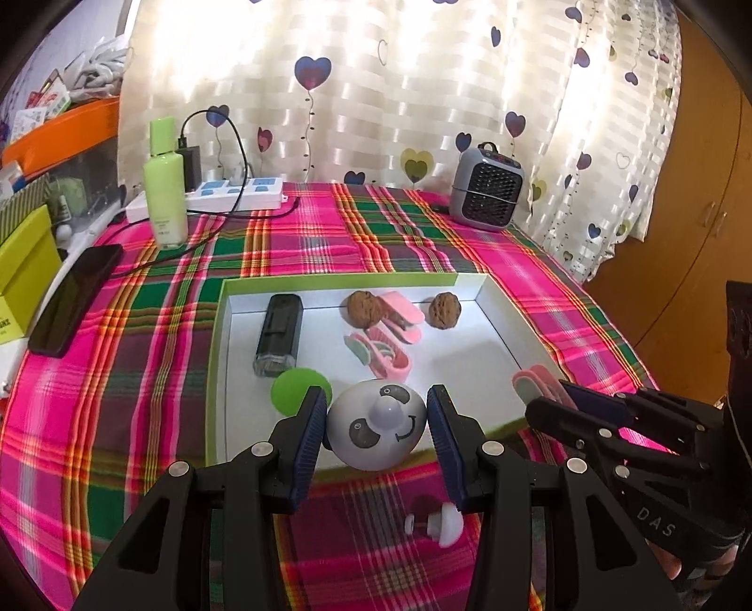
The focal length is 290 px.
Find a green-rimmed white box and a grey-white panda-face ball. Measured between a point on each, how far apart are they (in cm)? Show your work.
Green-rimmed white box: pixel (498, 305), depth ~ 25.8 cm
Grey-white panda-face ball: pixel (377, 426), depth ~ 10.4 cm
Difference across the image ~ 12.8 cm
Depth difference = 25.8 - 10.4 = 15.4 cm
Distance = sqrt(difference across the image**2 + depth difference**2) = sqrt(12.8**2 + 15.4**2) = 20.0 cm
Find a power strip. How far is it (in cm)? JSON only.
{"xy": [232, 192], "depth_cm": 34.2}
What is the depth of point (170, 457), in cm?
12.8
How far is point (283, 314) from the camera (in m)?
0.200
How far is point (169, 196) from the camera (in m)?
0.231
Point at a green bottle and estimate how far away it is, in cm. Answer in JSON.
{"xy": [164, 189], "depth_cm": 22.1}
